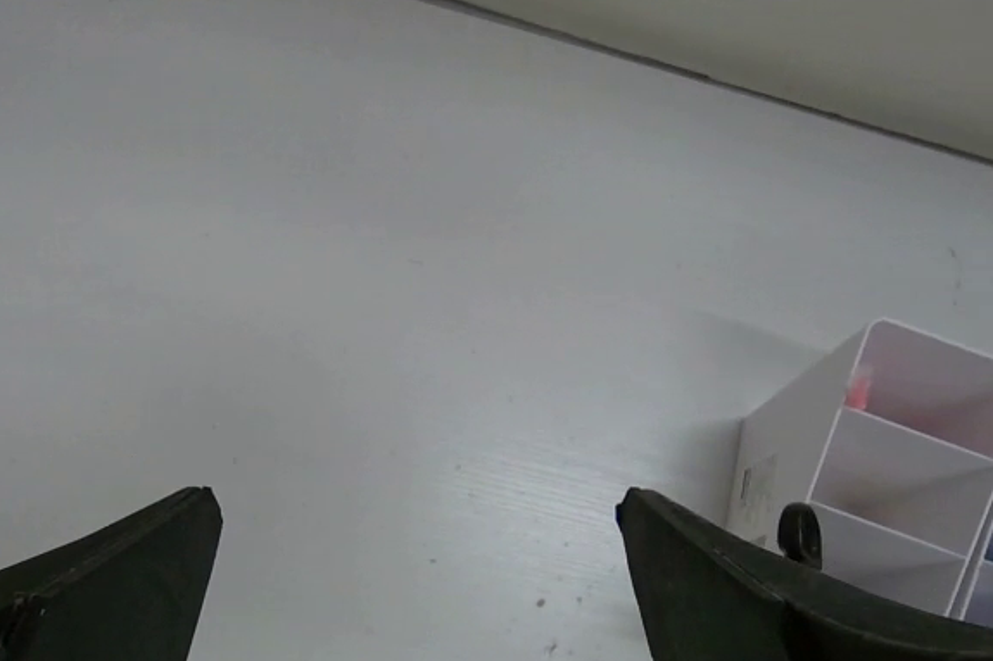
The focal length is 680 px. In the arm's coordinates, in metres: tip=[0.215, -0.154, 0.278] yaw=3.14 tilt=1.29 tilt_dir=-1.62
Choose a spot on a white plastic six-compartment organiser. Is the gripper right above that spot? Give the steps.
White plastic six-compartment organiser: at (876, 437)
Where the gripper would land: (367, 617)
Error right in the image: about 0.286 m
Error up in the image: about 0.092 m
Image right, in the arm's axes = (cos(yaw), sin(yaw)) = (cos(3.14), sin(3.14)) = (-1.000, 0.002)
Image up, in the arm's axes = (-sin(yaw), cos(yaw)) = (-0.002, -1.000)
Move = error right * image right + error up * image up = 0.286 * (-1.000, 0.002) + 0.092 * (-0.002, -1.000) = (-0.286, -0.091) m
New position = tip + move = (0.215, -0.154) + (-0.286, -0.091) = (-0.071, -0.245) m
Distance to move = sqrt((-0.286)^2 + (-0.091)^2) = 0.300 m
Lined up (within 0.02 m)? 0.300 >= 0.02, so no
